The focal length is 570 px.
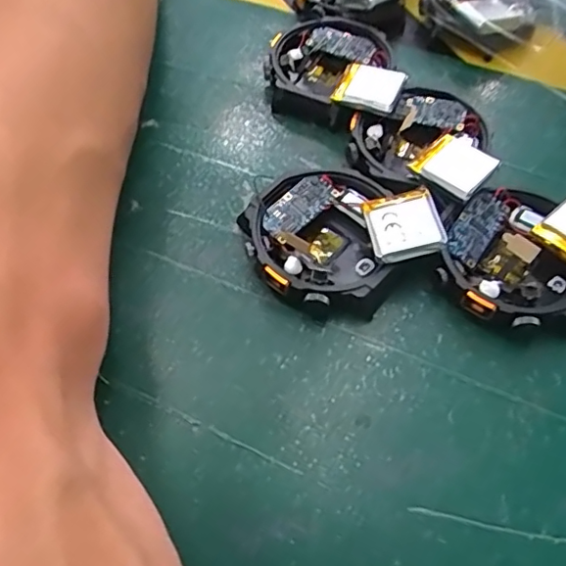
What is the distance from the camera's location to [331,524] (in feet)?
0.473

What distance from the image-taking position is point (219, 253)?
0.189m

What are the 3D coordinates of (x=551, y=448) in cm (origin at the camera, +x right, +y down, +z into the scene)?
(7.2, 4.5, 15.4)

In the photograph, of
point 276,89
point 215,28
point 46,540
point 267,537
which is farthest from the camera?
point 215,28

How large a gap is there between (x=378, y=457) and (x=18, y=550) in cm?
8.8

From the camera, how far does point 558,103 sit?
0.218 metres

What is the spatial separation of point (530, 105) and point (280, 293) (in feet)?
0.422

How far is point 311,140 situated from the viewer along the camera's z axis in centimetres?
21.6

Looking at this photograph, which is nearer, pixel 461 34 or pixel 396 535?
pixel 396 535

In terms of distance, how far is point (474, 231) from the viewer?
18.0cm

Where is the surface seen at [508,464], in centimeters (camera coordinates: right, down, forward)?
(6.0, 4.8, 15.2)

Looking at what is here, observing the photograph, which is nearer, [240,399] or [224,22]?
[240,399]

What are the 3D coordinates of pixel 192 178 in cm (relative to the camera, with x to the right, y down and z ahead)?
(-3.3, -3.8, 20.7)

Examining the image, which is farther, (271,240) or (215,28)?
(215,28)

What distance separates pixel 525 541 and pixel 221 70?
200 millimetres

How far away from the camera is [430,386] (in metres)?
0.165

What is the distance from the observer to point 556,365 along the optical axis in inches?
6.54

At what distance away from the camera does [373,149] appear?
0.658 feet

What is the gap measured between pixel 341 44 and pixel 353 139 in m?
0.055

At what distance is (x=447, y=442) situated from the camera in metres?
0.155

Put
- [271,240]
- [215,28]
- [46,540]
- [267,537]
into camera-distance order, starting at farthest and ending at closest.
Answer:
1. [215,28]
2. [271,240]
3. [267,537]
4. [46,540]
